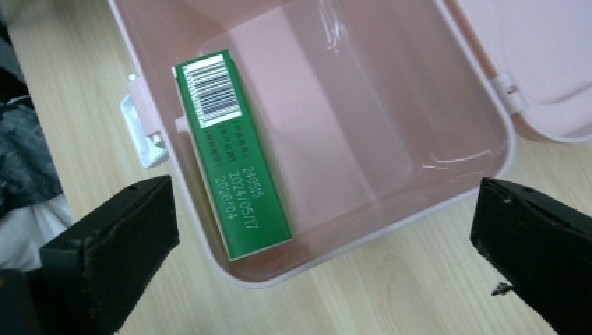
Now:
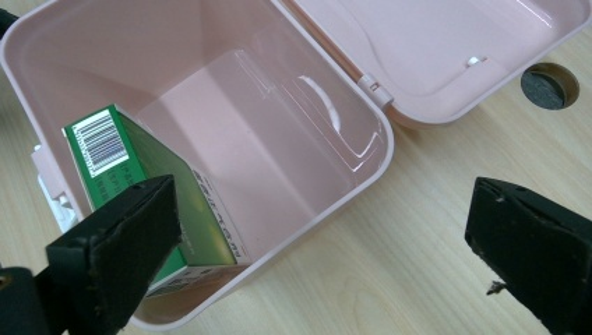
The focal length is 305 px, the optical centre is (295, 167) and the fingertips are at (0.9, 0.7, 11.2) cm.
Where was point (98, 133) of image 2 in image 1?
[210, 80]
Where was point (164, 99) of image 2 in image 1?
[232, 34]
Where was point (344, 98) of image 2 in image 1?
[463, 89]
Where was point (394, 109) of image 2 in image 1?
[519, 117]
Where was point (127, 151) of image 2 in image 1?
[240, 107]
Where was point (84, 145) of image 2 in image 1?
[195, 91]
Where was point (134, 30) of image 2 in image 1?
out of view
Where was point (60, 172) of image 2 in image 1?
[155, 109]
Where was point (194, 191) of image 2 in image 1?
[265, 147]
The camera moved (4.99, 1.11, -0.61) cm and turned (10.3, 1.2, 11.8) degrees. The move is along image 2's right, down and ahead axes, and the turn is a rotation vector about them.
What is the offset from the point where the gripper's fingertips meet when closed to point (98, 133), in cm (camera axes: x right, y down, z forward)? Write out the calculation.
Match in image 1: (210, 80)
Lens distortion: small
Corrected for the turn = (210, 80) rotated by (-10.3, -1.2, -11.8) degrees = (196, 155)
Shift in x = 196 − 98 = 98 px
Pixels from centre = 196 − 295 = -99 px
Depth = (focal length × move right − pixels from centre × move ahead) / shift = (305 × 4.99 − (-99) × (-0.61)) / 98 = (1521.95 − 60.39) / 98 = 1461.56 / 98 = 14.9 cm
Right of the camera = (x − centre x) × depth / focal length = (98 − 295) × 14.9 / 305 = -9.6 cm
Down from the camera = (y − centre y) × depth / focal length = (133 − 167) × 14.9 / 305 = -1.7 cm
Offset = (right, down, depth) − fingertips = (-9.6, -1.7, 14.9) − (0.9, 0.7, 11.2) = (-10.5, -2.4, 3.7) cm
Would the fingertips close on that exact spot? no
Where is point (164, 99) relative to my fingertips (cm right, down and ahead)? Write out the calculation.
Match in image 1: (232, 34)
Lens distortion: small
Corrected for the turn = (232, 34) rotated by (-10.3, -1.2, -11.8) degrees = (210, 109)
Shift in x = 210 − 164 = 46 px
Pixels from centre = 210 − 295 = -85 px
Depth = (focal length × move right − pixels from centre × move ahead) / shift = (305 × 4.99 − (-85) × (-0.61)) / 46 = (1521.95 − 51.85) / 46 = 1470.1 / 46 = 32.0 cm
Right of the camera ≈ -13.9 cm
Down from the camera ≈ -7.1 cm
Offset = (right, down, depth) − fingertips = (-13.9, -7.1, 32.0) − (0.9, 0.7, 11.2) = (-14.8, -7.8, 20.8) cm
Would the fingertips close on that exact spot? no
